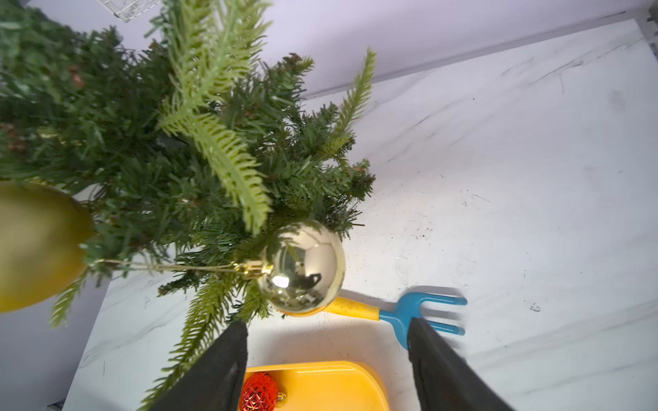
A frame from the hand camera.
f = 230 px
Sideways and up-down adjustment to point the claw at the glossy yellow plastic tray at pixel [334, 386]?
A: right 12 mm, then up 288 mm
B: right 12 mm, then down 288 mm

B

Across and up/down, how far is the red glittery ornament at pixel [259, 394] from where the TCP is pointing?
A: left 101 mm, then down 310 mm
B: right 101 mm, then down 310 mm
C: right 101 mm, then up 310 mm
D: left 101 mm, then up 310 mm

A

Should the end effector go left or right so it's aligned with the shiny gold ornament at pixel [300, 280]?
A: right
B: left

B

Is the gripper going to be short of the glossy yellow plastic tray at pixel [334, 386] even after moving 70 mm in the direction it points?
A: No
B: Yes

B

fingertips to the red glittery ornament at pixel [259, 394], forward component along the approach axis only?
A: 125 mm
B: 274 mm

A

What is the depth gap between the gripper fingertips and the shiny gold ornament at pixel [300, 280], along the approach direction only?
A: 26 mm
B: 41 mm

B

